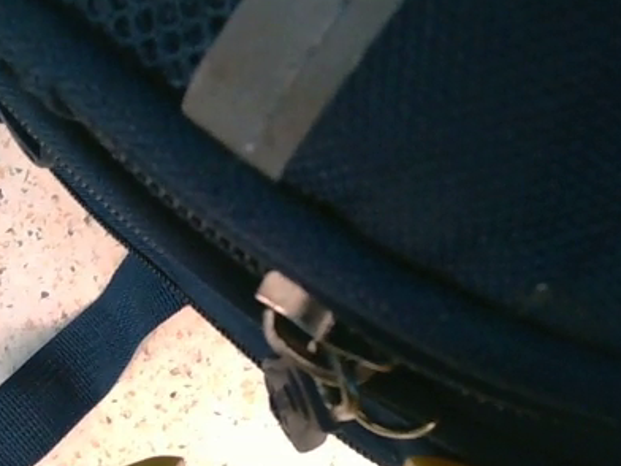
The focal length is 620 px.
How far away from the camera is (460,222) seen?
5.5 cm

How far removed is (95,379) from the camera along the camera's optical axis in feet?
0.584

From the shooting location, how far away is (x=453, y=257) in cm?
5.6

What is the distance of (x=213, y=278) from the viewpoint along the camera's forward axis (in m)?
0.068

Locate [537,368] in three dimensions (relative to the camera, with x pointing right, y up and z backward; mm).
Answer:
(21, -12, -57)

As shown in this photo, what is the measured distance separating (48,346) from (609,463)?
0.158 meters

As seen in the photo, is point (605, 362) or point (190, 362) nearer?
point (605, 362)

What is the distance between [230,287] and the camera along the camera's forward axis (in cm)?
6.8

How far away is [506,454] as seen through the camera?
73mm

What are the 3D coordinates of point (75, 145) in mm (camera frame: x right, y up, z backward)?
(-25, 10, -66)

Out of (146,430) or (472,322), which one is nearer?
(472,322)

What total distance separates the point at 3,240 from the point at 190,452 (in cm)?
8.8

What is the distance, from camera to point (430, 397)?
72mm

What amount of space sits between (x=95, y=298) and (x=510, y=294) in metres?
0.150

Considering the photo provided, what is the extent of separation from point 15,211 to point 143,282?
0.166ft

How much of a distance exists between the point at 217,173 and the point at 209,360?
12.4cm

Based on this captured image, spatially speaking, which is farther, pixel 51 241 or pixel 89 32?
pixel 51 241

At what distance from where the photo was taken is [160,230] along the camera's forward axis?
0.224 ft

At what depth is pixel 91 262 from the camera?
18.2 centimetres

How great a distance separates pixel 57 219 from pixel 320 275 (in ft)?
0.490

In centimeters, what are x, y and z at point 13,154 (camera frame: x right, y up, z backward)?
(-9.2, 2.4, -18.9)
